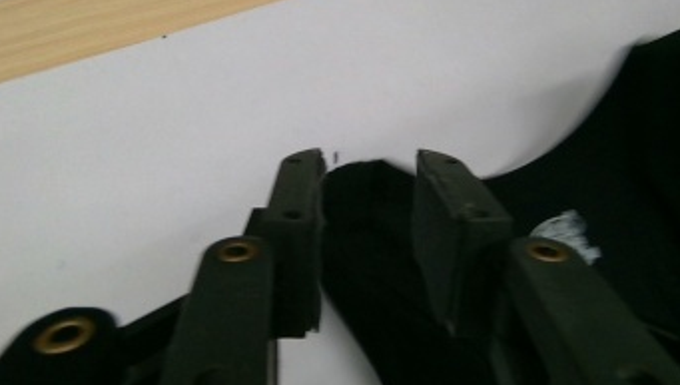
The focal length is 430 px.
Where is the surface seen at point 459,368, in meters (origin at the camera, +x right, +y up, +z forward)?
(0.046, -0.067, 0.165)

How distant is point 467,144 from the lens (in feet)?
0.728

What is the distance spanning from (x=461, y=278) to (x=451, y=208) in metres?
0.013

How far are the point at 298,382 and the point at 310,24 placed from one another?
193 mm

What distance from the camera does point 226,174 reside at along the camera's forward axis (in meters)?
0.201

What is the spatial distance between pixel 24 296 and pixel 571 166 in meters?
0.252

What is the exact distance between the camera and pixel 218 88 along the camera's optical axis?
0.225 metres

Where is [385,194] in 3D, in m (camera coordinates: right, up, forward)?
(0.021, -0.001, 0.199)

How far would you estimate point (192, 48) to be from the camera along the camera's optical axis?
0.238 meters

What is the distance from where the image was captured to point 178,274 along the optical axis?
0.581ft

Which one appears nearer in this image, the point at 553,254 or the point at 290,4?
the point at 553,254

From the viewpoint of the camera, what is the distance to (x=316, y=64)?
24.0cm

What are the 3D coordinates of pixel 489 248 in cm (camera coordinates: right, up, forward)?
(2.8, -1.0, 8.0)

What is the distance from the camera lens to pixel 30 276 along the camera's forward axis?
0.171 m

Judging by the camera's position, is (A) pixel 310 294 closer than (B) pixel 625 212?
Yes

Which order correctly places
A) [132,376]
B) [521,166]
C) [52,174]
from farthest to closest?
[521,166]
[52,174]
[132,376]

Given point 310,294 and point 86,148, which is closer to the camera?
point 310,294

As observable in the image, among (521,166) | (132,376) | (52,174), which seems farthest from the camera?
(521,166)

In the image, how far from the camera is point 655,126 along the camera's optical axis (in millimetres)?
227

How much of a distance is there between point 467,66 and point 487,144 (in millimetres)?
55

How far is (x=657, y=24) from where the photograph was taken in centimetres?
28.6

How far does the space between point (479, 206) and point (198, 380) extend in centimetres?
5.8

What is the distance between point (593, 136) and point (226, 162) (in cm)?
19.1
